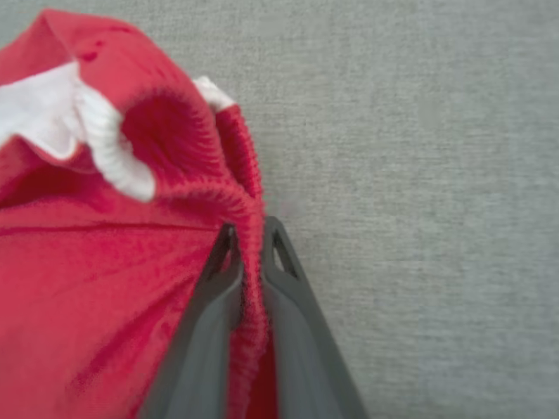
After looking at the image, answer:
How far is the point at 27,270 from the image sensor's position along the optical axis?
124 millimetres

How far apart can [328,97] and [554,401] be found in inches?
4.79

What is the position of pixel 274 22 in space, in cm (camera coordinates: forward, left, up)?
(15.4, 0.2, 8.5)

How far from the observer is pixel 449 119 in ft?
0.444

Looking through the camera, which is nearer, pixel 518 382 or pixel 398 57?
pixel 518 382

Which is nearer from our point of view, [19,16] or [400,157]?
[400,157]

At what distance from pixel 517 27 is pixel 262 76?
105 mm

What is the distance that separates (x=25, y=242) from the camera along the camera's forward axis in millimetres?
127

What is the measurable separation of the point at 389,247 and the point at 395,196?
0.018m

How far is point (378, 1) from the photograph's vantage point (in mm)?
154

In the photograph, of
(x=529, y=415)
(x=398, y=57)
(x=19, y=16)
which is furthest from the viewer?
(x=19, y=16)

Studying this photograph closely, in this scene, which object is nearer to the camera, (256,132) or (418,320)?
(418,320)

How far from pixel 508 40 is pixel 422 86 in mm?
41

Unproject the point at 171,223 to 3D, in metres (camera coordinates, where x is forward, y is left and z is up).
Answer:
(0.124, 0.039, -0.005)

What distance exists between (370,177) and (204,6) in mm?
113

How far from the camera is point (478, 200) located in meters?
0.126

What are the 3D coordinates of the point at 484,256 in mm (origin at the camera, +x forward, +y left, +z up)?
(121, -66, -15)

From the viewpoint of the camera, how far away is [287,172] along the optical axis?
0.435 feet

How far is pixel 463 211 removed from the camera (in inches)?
4.93

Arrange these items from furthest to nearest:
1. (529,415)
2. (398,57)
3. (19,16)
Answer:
(19,16) → (398,57) → (529,415)

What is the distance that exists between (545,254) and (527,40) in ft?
0.283

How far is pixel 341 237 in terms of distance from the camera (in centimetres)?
12.5

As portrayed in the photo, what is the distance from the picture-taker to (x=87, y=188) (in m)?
0.123
